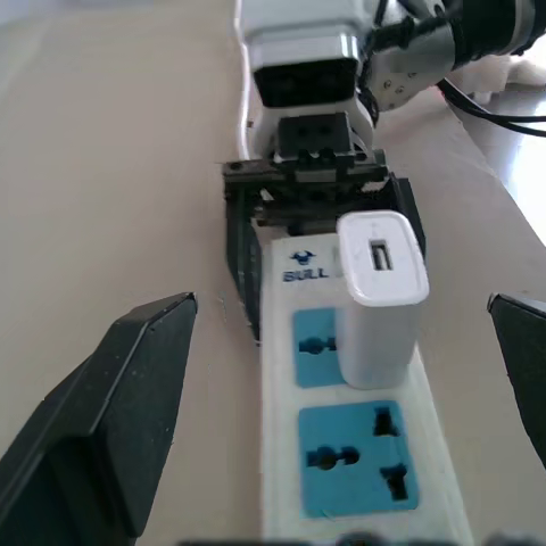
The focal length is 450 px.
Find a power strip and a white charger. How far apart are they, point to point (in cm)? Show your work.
Power strip: pixel (375, 443), depth ≈ 14.6 cm
White charger: pixel (383, 266), depth ≈ 13.8 cm
Difference across the image ≈ 5.8 cm
Depth difference = 14.6 - 13.8 = 0.8 cm
Total distance = sqrt(difference across the image^2 + depth difference^2) = sqrt(5.8^2 + 0.8^2) = 5.9 cm
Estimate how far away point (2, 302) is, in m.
0.255
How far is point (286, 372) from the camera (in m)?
0.168
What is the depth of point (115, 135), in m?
0.376
